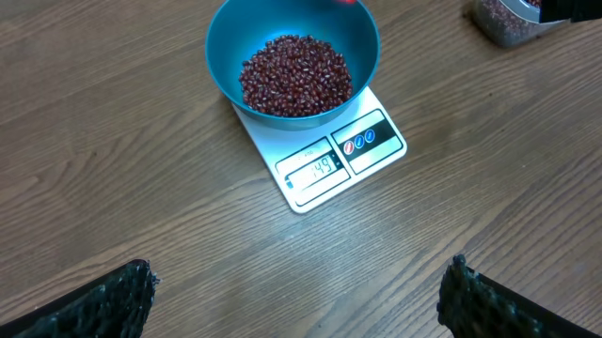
Compute the depth of the blue bowl near (x=227, y=47) in camera coordinates.
Answer:
12.7 inches
The white scale near (x=362, y=141) is how far from the camera?
Answer:
13.8 inches
Would you say point (x=124, y=268) or point (x=477, y=218) is farther from the camera?
Answer:
Point (x=477, y=218)
Tell me if point (x=363, y=233) is beyond 6 inches from the camera. Yes or no?
Answer:
Yes
What is the distance between the camera and point (x=219, y=207)?
Answer:
13.6 inches
I want to know how far point (x=299, y=64) is from the camera.
Answer:
13.2 inches
Which one is more in the foreground, point (x=272, y=300) or point (x=30, y=129)?
Answer:
Point (x=272, y=300)
